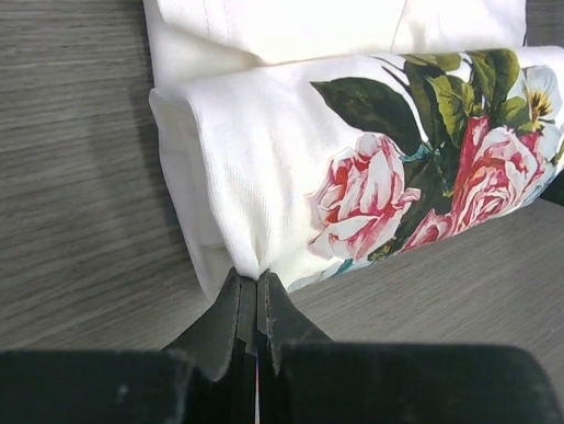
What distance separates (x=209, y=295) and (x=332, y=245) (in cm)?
4.9

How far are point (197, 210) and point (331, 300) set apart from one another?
93 millimetres

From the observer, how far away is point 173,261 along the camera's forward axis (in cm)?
16.4

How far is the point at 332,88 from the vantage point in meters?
0.161

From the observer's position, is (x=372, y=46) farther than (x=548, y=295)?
No

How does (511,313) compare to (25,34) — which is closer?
(25,34)

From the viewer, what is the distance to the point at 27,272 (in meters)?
0.137

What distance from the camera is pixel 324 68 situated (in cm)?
16.7

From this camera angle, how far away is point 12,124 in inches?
5.29

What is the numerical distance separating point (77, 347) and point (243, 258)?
2.71 inches

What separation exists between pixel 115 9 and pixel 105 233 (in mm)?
80

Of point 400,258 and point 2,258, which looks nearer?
point 2,258

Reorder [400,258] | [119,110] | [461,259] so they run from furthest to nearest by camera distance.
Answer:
1. [461,259]
2. [400,258]
3. [119,110]

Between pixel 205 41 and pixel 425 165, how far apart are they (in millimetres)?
98

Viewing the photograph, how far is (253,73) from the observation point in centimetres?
15.5

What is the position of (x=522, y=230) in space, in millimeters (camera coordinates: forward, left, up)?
(304, -168, -13)

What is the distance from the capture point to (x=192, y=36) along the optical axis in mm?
154

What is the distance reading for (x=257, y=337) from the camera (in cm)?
8.8

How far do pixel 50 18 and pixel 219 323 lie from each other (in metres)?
0.118

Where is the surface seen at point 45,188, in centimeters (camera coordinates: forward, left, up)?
(14.0, 7.9, 0.8)

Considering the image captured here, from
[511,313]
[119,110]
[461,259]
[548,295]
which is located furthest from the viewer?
[548,295]

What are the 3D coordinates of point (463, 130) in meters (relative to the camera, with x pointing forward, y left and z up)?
(0.190, -0.079, 0.035)

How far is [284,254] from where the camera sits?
14.6cm
